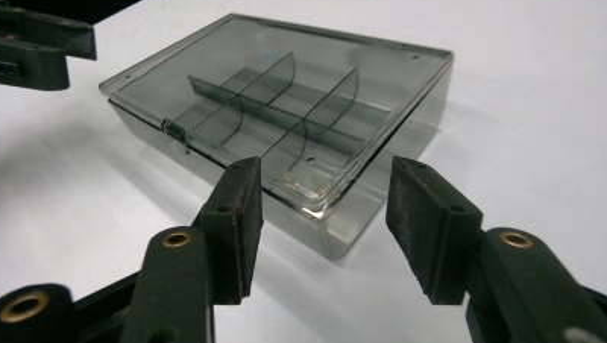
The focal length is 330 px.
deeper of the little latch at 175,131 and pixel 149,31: pixel 149,31
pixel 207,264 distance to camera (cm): 6.3
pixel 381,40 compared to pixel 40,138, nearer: pixel 381,40
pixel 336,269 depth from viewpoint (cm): 15.8
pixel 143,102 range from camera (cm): 23.5
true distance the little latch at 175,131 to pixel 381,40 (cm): 13.3
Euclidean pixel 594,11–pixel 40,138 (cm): 47.2
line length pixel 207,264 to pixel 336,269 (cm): 10.5
